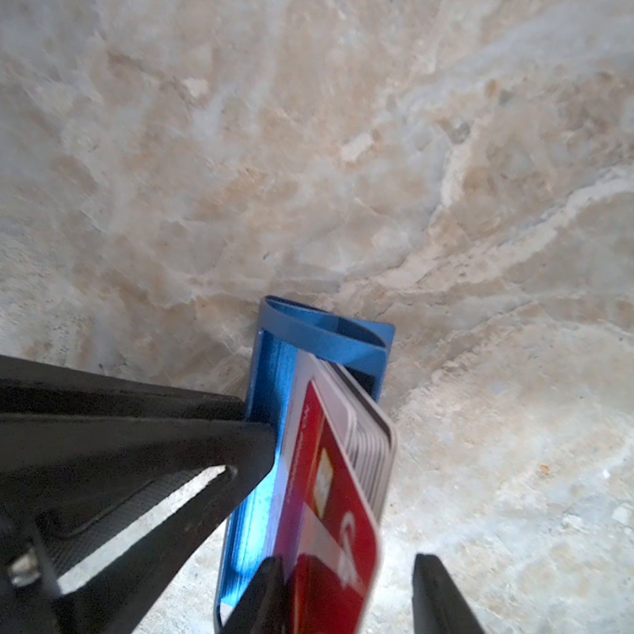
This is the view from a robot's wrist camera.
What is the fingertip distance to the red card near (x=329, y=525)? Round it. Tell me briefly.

The distance separating the red card near (x=329, y=525) from the fingertips is 0.02 meters.

